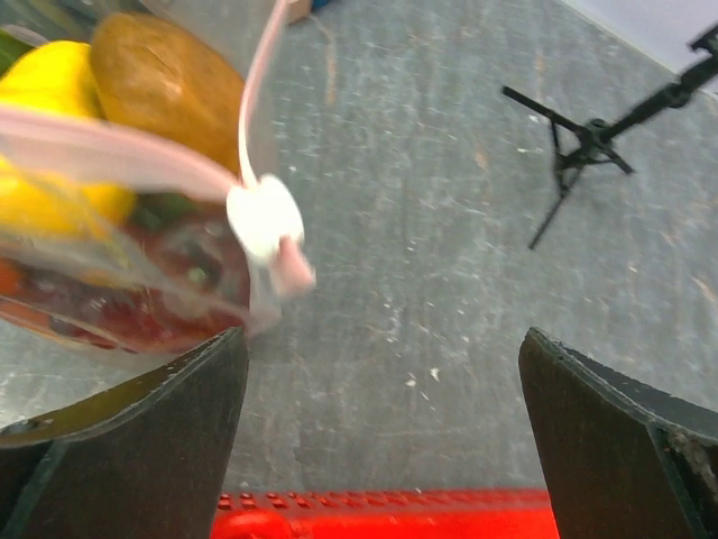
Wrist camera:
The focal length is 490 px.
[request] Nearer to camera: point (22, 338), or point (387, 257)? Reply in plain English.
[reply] Point (22, 338), it seems.
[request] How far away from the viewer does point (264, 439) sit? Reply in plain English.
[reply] That's 0.388 meters.
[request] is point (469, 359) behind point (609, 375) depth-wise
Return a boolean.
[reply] true
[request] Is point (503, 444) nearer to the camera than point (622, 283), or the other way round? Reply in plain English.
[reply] It's point (503, 444).
